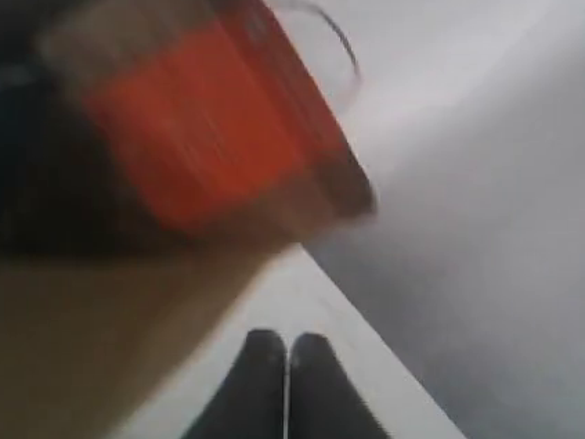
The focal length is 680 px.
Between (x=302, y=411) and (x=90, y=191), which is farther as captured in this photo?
(x=90, y=191)

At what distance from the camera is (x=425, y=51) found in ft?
2.011

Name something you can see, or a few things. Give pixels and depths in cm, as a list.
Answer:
- blurred pouch (212,128): 24.0 cm

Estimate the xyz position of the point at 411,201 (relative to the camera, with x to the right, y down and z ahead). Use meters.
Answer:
(0.113, -0.016, 0.662)

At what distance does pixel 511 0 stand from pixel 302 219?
1.312 feet

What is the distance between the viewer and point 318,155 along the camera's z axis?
0.233 m

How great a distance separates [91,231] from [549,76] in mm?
423

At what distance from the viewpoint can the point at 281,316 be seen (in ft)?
1.868

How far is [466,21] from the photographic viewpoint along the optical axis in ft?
1.917

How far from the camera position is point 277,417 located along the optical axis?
9.1 cm

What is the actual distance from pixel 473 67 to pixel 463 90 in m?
0.022

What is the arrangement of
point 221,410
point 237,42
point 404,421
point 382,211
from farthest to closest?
point 382,211
point 404,421
point 237,42
point 221,410

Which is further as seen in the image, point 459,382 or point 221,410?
point 459,382

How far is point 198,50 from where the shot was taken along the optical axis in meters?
0.234

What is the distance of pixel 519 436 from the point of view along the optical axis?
2.199 ft

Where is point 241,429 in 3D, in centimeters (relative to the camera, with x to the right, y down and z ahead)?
(-0.7, 2.6, 8.6)

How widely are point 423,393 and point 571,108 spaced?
26.6cm

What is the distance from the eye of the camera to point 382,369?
589mm
